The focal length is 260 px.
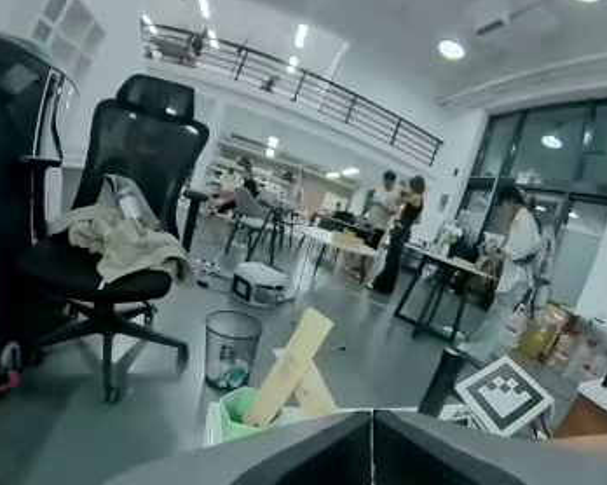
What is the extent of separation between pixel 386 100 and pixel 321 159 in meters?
2.21

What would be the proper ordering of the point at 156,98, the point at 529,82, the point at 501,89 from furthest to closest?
the point at 501,89 > the point at 529,82 > the point at 156,98

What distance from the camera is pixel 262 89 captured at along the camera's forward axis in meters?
5.63

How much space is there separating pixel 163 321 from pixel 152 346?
0.814 ft

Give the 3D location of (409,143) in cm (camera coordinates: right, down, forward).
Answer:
(255.8, -258.5, 623.2)

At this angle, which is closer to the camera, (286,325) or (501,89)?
(286,325)

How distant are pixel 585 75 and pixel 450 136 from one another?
3472 mm

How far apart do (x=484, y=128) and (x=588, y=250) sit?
390.7 centimetres

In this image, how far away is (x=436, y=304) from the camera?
8.412ft

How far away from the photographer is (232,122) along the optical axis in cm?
600.7

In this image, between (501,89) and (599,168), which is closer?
(599,168)

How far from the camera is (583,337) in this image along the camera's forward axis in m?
1.90

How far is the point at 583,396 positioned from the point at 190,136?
7.256 feet

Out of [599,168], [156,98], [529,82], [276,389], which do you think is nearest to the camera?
[276,389]

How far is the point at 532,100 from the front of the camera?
383.0cm

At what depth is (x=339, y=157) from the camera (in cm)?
632.1

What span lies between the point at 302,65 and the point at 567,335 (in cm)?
747.4

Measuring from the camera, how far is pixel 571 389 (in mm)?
1636

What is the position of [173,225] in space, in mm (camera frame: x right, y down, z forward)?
(-594, -83, 1218)

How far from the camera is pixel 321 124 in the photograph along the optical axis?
19.395 feet

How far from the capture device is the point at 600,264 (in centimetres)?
210.4

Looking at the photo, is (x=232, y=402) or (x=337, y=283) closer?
(x=232, y=402)

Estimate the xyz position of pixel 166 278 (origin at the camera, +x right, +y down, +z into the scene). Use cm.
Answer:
(-46.7, 11.0, 88.7)
